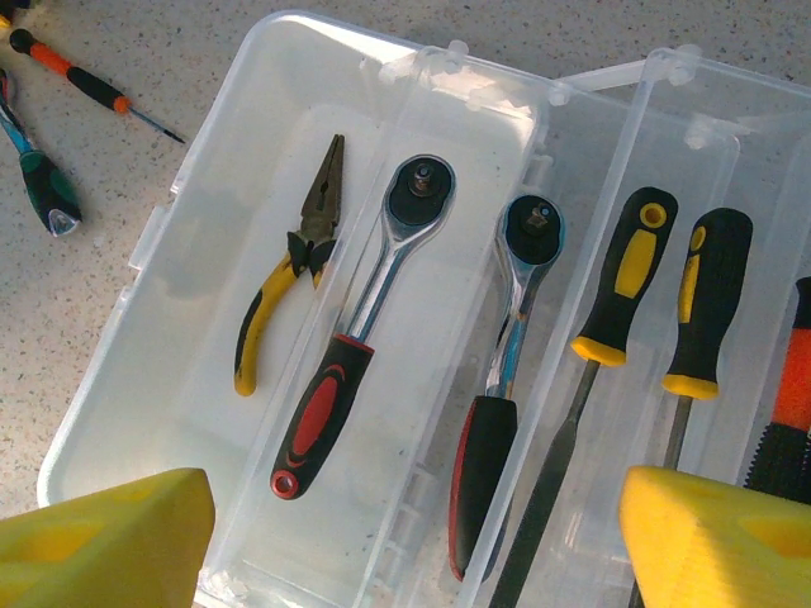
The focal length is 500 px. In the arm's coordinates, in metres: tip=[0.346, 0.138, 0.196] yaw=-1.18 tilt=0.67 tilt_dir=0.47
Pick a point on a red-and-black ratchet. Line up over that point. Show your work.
Red-and-black ratchet: at (349, 367)
Going straight down, the gripper lands at: (435, 441)
Error right in the image ≈ -0.031 m
Error up in the image ≈ 0.032 m
Image right, in the arm's axes = (cos(yaw), sin(yaw)) = (cos(-1.18), sin(-1.18)) = (0.381, -0.925)
Image up, in the arm's axes = (-sin(yaw), cos(yaw)) = (0.925, 0.381)
Move = error right × image right + error up × image up = -0.031 × (0.381, -0.925) + 0.032 × (0.925, 0.381) = (0.018, 0.041) m
Target = tip + move = (0.346, 0.138) + (0.018, 0.041) = (0.364, 0.179) m
Distance to move = √(0.018² + 0.041²) = 0.045 m
Lined up to begin with (within 0.02 m)? 0.045 ≥ 0.02, so no
